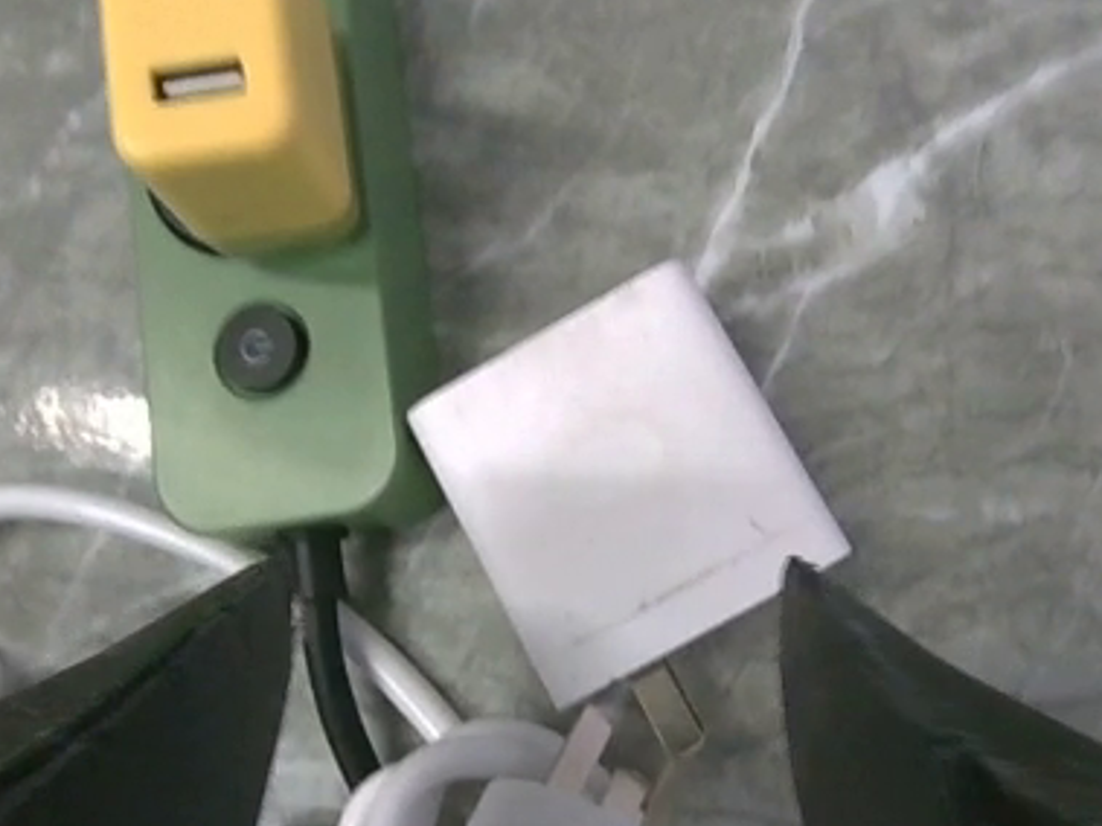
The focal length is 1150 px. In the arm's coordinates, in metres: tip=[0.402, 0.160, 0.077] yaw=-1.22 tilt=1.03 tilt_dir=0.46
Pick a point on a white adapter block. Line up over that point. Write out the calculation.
White adapter block: pixel (635, 498)
Spot straight below the gripper: (575, 596)
Gap right in the picture ~ 0.010 m
Gap up in the picture ~ 0.015 m
Picture right, in the arm's axes = (cos(yaw), sin(yaw)) = (cos(-1.22), sin(-1.22)) = (0.344, -0.939)
Picture up, in the arm's axes = (-sin(yaw), cos(yaw)) = (0.939, 0.344)
Move = gap right * picture right + gap up * picture up = 0.010 * (0.344, -0.939) + 0.015 * (0.939, 0.344) = (0.018, -0.004) m
Target = tip + move = (0.402, 0.160) + (0.018, -0.004) = (0.420, 0.156) m
Length of the move = sqrt(0.018**2 + (-0.004)**2) = 0.018 m
Already lined up (within 0.02 m)? 0.018 < 0.02, so yes
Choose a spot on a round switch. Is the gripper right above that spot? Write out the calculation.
Round switch: pixel (266, 338)
Spot straight below the gripper: (575, 596)
Gap right in the picture ~ -0.053 m
Gap up in the picture ~ 0.043 m
Picture right, in the arm's axes = (cos(yaw), sin(yaw)) = (cos(-1.22), sin(-1.22)) = (0.344, -0.939)
Picture up, in the arm's axes = (-sin(yaw), cos(yaw)) = (0.939, 0.344)
Move = gap right * picture right + gap up * picture up = -0.053 * (0.344, -0.939) + 0.043 * (0.939, 0.344) = (0.022, 0.065) m
Target = tip + move = (0.402, 0.160) + (0.022, 0.065) = (0.424, 0.225) m
Length of the move = sqrt(0.022**2 + 0.065**2) = 0.069 m
Lined up (within 0.02 m)? 0.069 >= 0.02, so no
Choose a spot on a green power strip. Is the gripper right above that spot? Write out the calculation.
Green power strip: pixel (318, 449)
Spot straight below the gripper: (575, 596)
Gap right in the picture ~ -0.044 m
Gap up in the picture ~ 0.025 m
Picture right, in the arm's axes = (cos(yaw), sin(yaw)) = (cos(-1.22), sin(-1.22)) = (0.344, -0.939)
Picture up, in the arm's axes = (-sin(yaw), cos(yaw)) = (0.939, 0.344)
Move = gap right * picture right + gap up * picture up = -0.044 * (0.344, -0.939) + 0.025 * (0.939, 0.344) = (0.008, 0.050) m
Target = tip + move = (0.402, 0.160) + (0.008, 0.050) = (0.410, 0.210) m
Length of the move = sqrt(0.008**2 + 0.050**2) = 0.051 m
Lined up (within 0.02 m)? 0.051 >= 0.02, so no
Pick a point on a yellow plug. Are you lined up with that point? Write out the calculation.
Yellow plug: pixel (228, 114)
Spot straight below the gripper: (575, 596)
Gap right in the picture ~ -0.038 m
Gap up in the picture ~ 0.062 m
Picture right, in the arm's axes = (cos(yaw), sin(yaw)) = (cos(-1.22), sin(-1.22)) = (0.344, -0.939)
Picture up, in the arm's axes = (-sin(yaw), cos(yaw)) = (0.939, 0.344)
Move = gap right * picture right + gap up * picture up = -0.038 * (0.344, -0.939) + 0.062 * (0.939, 0.344) = (0.045, 0.057) m
Target = tip + move = (0.402, 0.160) + (0.045, 0.057) = (0.447, 0.217) m
Length of the move = sqrt(0.045**2 + 0.057**2) = 0.073 m
Lined up (within 0.02 m)? 0.073 >= 0.02, so no
